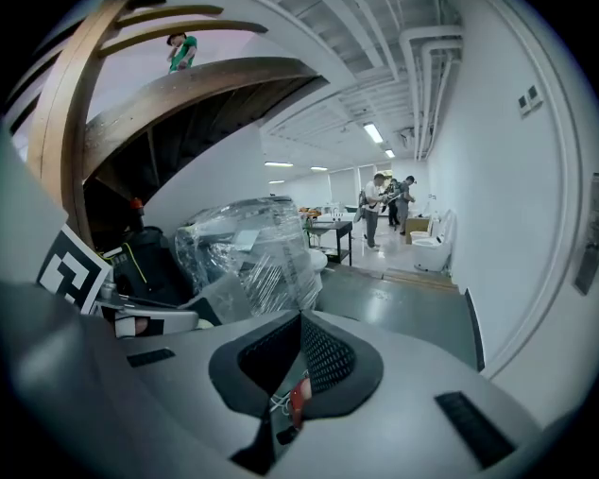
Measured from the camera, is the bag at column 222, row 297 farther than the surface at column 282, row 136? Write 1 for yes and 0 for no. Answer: 0
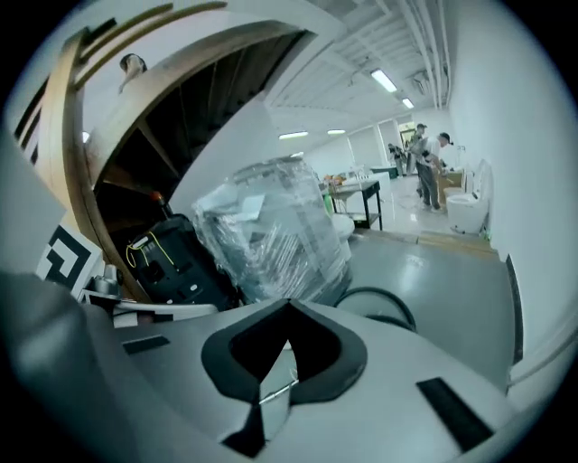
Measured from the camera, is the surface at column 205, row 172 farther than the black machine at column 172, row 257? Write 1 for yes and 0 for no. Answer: 1
